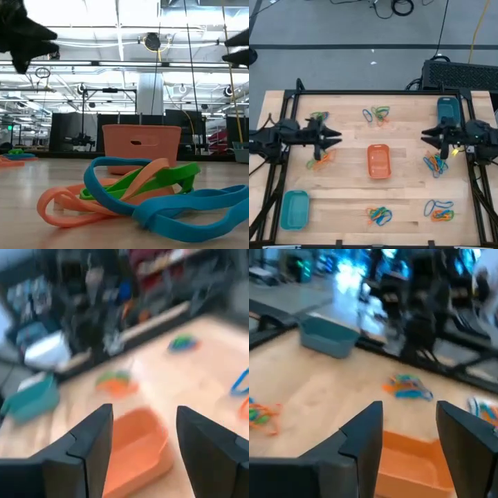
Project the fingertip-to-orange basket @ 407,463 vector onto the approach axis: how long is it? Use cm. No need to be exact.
20
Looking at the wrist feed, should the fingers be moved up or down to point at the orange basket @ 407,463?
down
